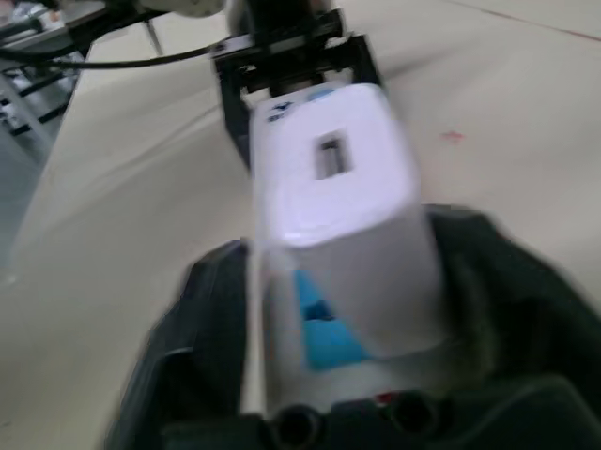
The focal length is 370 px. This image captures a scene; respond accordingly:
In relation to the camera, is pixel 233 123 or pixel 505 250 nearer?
pixel 505 250

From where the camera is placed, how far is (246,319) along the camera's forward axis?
82 millimetres

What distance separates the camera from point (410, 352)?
0.260 feet

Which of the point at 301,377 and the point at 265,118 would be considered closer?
the point at 301,377

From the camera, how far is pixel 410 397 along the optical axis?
56mm

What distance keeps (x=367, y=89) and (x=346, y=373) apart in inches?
2.60

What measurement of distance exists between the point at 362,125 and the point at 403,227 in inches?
1.07

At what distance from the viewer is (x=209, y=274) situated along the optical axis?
0.255ft

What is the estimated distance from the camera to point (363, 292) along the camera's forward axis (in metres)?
0.07

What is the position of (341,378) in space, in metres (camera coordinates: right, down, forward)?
(0.010, 0.034, 0.081)

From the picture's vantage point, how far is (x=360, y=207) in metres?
0.06

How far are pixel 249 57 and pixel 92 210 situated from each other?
13.0 centimetres

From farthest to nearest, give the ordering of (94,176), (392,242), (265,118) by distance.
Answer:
(94,176) > (265,118) > (392,242)

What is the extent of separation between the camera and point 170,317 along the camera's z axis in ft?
0.22

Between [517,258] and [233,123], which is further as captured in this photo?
[233,123]

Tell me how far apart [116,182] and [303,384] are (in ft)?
0.68

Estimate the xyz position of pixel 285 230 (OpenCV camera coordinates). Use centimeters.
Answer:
(-0.2, 0.1, 6.7)

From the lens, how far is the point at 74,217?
0.729ft

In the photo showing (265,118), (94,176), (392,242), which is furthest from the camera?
(94,176)

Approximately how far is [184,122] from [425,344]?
0.26m

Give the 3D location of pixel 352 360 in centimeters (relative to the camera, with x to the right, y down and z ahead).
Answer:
(1.3, 3.0, 8.2)

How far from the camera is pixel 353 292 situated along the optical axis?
0.07 m
